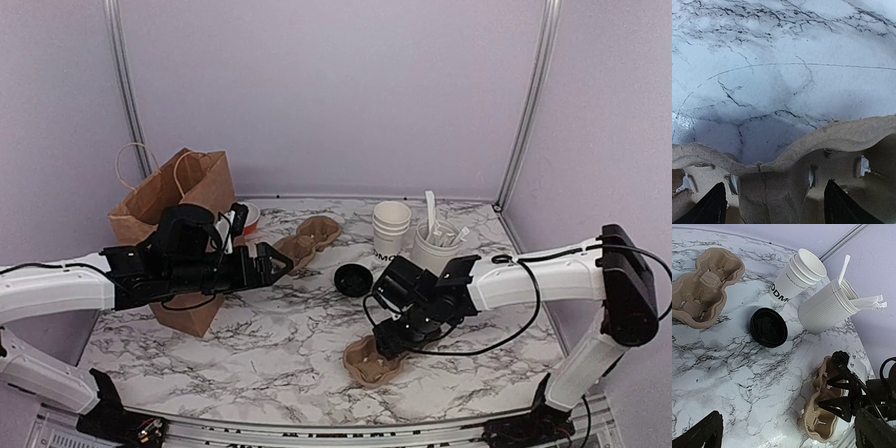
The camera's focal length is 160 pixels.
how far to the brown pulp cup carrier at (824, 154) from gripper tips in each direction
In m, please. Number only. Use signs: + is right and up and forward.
(0.04, 0.01, 0.03)
